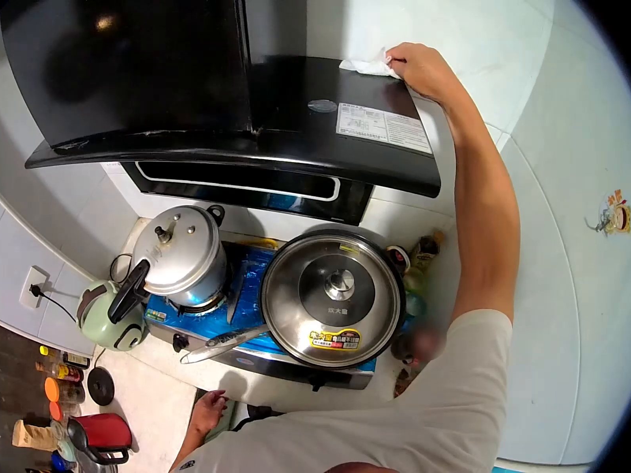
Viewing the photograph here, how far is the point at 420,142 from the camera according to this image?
19.7 centimetres

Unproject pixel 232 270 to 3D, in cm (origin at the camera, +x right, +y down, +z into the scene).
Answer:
(-25.0, 10.2, 69.9)

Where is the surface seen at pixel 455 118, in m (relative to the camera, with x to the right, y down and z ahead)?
(0.181, -0.149, 0.245)

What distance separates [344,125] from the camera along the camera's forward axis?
199mm

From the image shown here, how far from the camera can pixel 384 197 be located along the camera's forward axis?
2.039 feet

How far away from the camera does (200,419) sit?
387 mm

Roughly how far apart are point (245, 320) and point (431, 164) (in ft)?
1.965

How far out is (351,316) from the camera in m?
0.560

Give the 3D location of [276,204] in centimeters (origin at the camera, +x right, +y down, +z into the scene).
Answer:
(-13.3, -11.1, 82.1)

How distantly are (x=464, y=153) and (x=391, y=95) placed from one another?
0.160m

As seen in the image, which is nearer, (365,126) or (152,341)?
(365,126)

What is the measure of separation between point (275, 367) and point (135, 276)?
422 millimetres

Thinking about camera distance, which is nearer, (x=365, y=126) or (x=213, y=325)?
(x=365, y=126)

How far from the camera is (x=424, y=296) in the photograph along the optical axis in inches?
28.07

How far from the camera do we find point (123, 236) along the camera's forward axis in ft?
2.628

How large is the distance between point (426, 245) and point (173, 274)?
67.3 cm

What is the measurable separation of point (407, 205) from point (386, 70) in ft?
1.358

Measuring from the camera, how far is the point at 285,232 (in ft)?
2.555

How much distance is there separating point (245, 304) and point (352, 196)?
0.407 m

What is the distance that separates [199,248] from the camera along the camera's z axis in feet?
1.588
